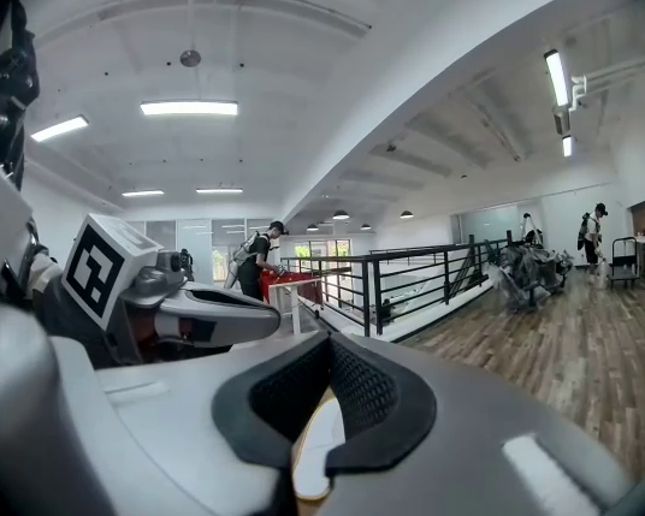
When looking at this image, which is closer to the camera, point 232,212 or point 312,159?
point 312,159

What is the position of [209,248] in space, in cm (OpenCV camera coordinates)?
(-348.9, -25.1, 516.7)

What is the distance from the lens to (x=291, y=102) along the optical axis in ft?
7.988

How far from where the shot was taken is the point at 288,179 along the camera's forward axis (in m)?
4.665

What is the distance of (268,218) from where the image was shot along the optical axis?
5.696 metres

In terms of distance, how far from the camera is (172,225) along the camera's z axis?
4.709 meters

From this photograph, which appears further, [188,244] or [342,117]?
[188,244]

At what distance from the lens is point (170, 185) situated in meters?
4.520

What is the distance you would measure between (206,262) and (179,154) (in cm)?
315.8

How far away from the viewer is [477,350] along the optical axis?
1330 mm

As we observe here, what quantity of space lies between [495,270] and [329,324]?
2.452m

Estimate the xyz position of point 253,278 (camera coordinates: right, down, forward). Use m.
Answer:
(-0.879, 0.266, 2.246)

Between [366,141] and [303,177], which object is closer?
[366,141]

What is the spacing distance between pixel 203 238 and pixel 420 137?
654.9 cm

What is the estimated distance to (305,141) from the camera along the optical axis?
314.6 centimetres

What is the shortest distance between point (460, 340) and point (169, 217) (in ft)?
23.942

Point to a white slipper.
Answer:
(313, 437)

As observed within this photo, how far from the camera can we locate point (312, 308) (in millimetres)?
3258
